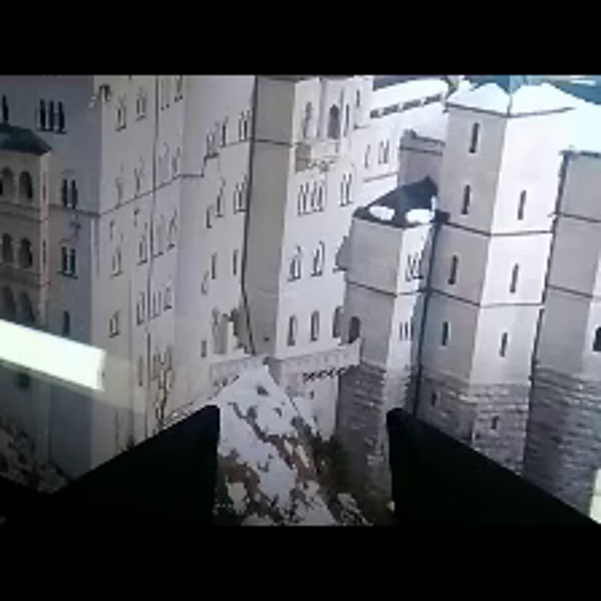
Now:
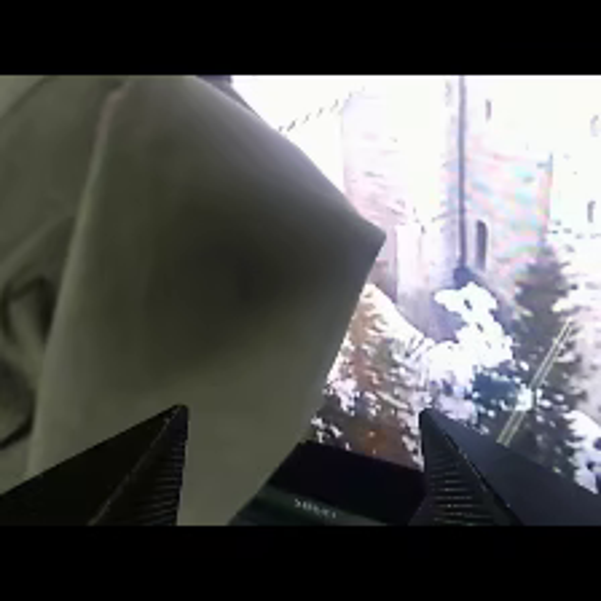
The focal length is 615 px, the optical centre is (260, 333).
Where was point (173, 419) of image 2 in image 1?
on the gripper
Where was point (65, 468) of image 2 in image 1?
on the gripper
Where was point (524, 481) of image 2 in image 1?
on the gripper
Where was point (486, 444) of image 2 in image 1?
on the gripper
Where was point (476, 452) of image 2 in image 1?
on the gripper
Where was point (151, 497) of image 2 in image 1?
on the gripper
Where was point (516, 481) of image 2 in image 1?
on the gripper
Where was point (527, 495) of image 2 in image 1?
on the gripper
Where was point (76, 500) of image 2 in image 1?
on the gripper
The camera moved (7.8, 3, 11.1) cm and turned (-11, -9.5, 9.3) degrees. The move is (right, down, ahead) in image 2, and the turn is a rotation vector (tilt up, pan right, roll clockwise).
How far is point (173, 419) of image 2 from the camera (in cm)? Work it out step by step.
Match in image 1: it moves with the camera, so can't triangulate
Estimated depth ≈ 15.3 cm
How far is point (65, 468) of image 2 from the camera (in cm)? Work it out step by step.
Match in image 1: it moves with the camera, so can't triangulate
Estimated depth ≈ 12.2 cm
